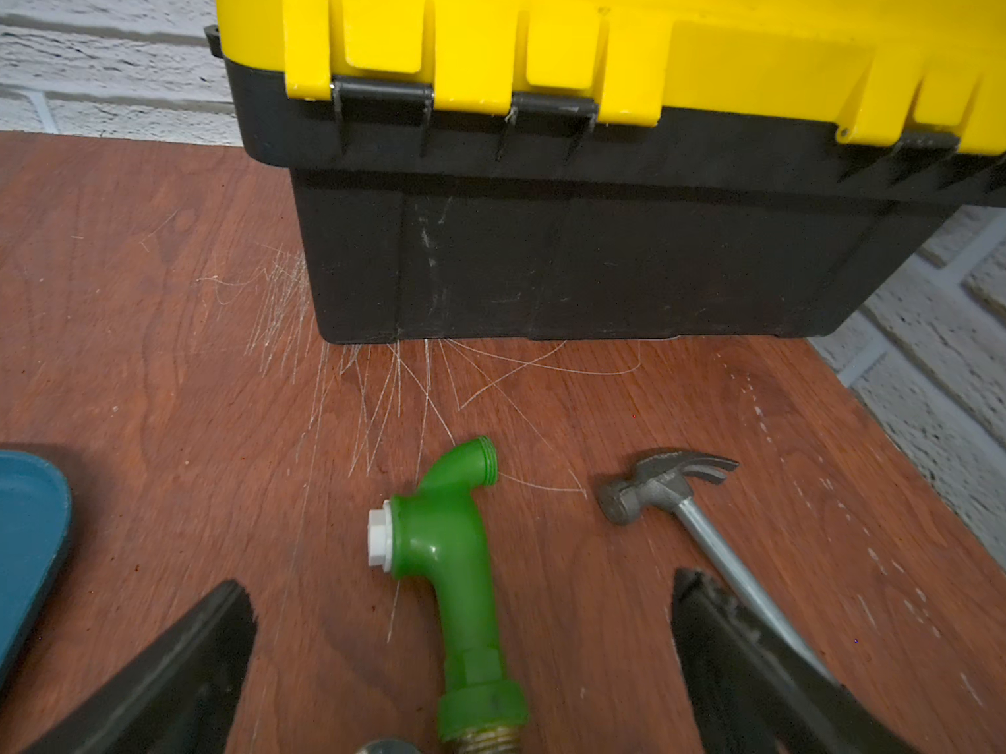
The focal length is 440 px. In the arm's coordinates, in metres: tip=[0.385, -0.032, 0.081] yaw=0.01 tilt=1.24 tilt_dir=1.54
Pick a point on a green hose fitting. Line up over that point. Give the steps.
Green hose fitting: pixel (429, 541)
Where the gripper would land: (448, 664)
Offset right in the picture ≈ -0.009 m
Offset up in the picture ≈ 0.031 m
Picture right, in the arm's axes = (cos(yaw), sin(yaw)) = (cos(0.01), sin(0.01)) = (1.000, 0.010)
Picture up, in the arm's axes = (-sin(yaw), cos(yaw)) = (-0.010, 1.000)
Move = offset right × picture right + offset up × picture up = -0.009 × (1.000, 0.010) + 0.031 × (-0.010, 1.000) = (-0.009, 0.031) m
New position = tip + move = (0.385, -0.032) + (-0.009, 0.031) = (0.376, -0.001) m
Length of the move = √((-0.009)² + 0.031²) = 0.032 m
Lined up to begin with (within 0.02 m)? 0.032 ≥ 0.02, so no
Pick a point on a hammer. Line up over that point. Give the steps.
Hammer: pixel (657, 486)
Where the gripper would land: (448, 664)
Offset right in the picture ≈ 0.085 m
Offset up in the picture ≈ 0.063 m
Picture right, in the arm's axes = (cos(yaw), sin(yaw)) = (cos(0.01), sin(0.01)) = (1.000, 0.010)
Picture up, in the arm's axes = (-sin(yaw), cos(yaw)) = (-0.010, 1.000)
Move = offset right × picture right + offset up × picture up = 0.085 × (1.000, 0.010) + 0.063 × (-0.010, 1.000) = (0.084, 0.064) m
New position = tip + move = (0.385, -0.032) + (0.084, 0.064) = (0.469, 0.032) m
Length of the move = √(0.084² + 0.064²) = 0.106 m
Lined up to begin with (within 0.02 m)? 0.106 ≥ 0.02, so no
